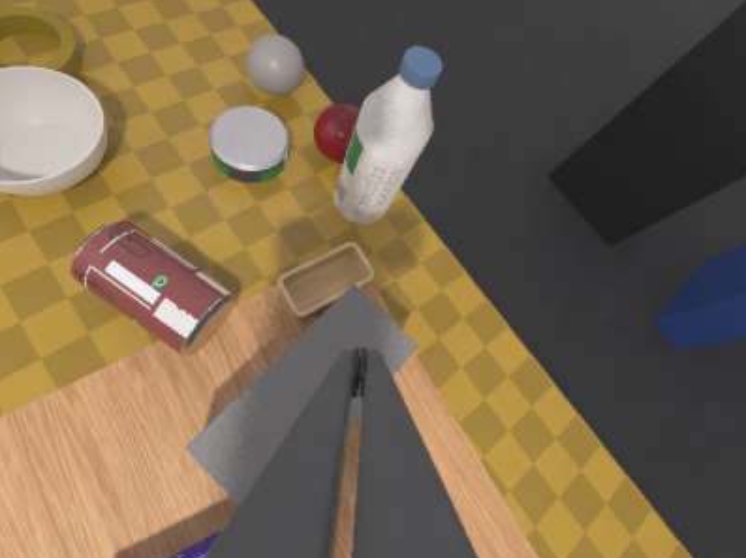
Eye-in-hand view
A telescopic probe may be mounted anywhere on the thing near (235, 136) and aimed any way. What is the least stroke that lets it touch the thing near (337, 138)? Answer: About 1.1 inches.
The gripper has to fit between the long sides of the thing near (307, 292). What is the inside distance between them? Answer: About 1.5 inches.
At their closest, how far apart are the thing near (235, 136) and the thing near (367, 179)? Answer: About 2.4 inches.
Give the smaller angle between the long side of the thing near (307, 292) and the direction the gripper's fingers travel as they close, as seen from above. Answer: About 32 degrees.
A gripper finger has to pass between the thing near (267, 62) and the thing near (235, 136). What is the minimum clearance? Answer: About 1.2 inches.
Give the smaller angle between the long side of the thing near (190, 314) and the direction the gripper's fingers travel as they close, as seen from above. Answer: About 33 degrees.
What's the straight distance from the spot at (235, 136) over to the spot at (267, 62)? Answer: About 3.7 inches.
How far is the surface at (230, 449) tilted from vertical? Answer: About 90 degrees.
